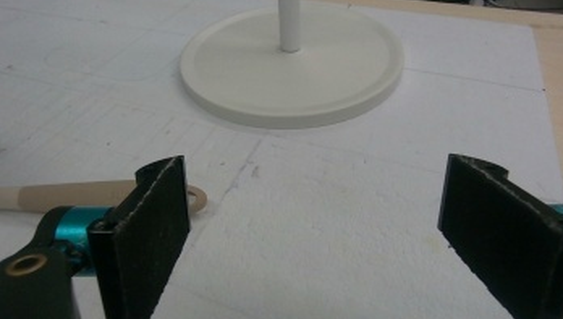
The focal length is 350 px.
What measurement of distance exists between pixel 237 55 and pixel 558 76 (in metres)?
0.29

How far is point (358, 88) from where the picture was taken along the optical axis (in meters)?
0.28

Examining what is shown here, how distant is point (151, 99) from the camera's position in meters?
0.30

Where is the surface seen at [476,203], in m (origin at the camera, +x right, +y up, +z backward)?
(0.049, -0.011, -0.087)

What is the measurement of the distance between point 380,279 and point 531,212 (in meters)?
0.12

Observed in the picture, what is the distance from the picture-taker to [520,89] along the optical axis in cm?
28.7

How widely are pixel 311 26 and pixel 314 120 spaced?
5.72 inches

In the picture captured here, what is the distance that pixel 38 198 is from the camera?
210mm

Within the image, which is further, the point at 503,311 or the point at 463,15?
the point at 463,15

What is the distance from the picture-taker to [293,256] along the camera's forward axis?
189 mm

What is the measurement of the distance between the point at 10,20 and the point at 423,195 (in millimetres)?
529

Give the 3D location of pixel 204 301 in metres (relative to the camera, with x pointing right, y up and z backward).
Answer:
(-0.038, -0.071, -0.173)

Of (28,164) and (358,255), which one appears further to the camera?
(28,164)

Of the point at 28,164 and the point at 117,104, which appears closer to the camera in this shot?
the point at 28,164

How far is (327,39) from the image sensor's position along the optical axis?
339 millimetres

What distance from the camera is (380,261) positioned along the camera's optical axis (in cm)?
18.5

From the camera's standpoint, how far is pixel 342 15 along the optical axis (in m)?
0.38

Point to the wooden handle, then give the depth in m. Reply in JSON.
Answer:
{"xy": [73, 193], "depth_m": 0.209}
